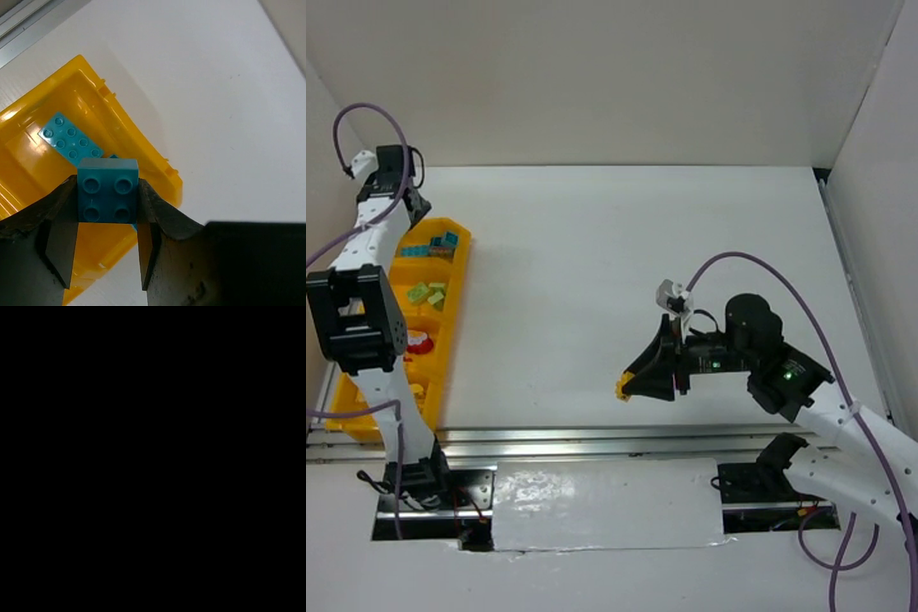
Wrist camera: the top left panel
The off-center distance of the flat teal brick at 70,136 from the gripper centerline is 43 millimetres to the left.
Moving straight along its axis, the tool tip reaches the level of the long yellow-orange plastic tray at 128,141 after 70 millimetres.
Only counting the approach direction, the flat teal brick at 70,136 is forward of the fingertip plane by 94 millimetres.
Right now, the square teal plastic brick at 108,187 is 18 millimetres from the gripper tips.
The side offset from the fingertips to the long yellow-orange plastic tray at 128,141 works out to 14 millimetres to the right.
